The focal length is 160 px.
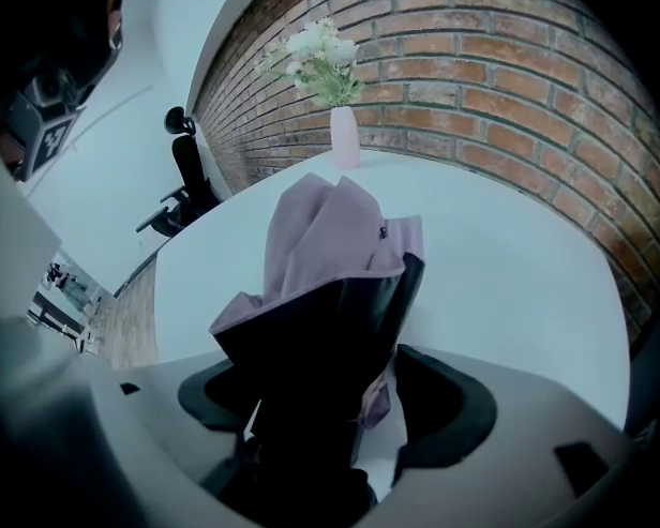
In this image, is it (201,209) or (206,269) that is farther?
(201,209)

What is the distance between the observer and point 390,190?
24.8 cm

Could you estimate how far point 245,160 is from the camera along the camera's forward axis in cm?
106.2

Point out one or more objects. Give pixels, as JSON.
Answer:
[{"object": "folded umbrella", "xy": [326, 258]}]

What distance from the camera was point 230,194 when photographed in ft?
7.01

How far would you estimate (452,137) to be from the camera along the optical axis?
25.6 centimetres

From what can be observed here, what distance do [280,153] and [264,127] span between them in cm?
17.5

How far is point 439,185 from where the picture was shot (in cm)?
24.2

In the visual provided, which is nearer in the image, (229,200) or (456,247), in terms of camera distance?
(456,247)

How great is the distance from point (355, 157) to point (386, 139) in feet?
0.55

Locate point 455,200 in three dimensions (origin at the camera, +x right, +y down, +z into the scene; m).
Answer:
(0.198, -0.100, 0.209)

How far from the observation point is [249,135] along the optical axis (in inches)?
31.83

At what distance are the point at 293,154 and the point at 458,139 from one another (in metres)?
0.68

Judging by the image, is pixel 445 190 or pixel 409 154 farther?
pixel 409 154

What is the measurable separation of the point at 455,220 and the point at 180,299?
37.9 centimetres

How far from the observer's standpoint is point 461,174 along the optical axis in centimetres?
27.0

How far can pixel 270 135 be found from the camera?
681mm

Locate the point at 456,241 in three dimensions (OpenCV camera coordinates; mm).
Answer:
(147, -26, 159)
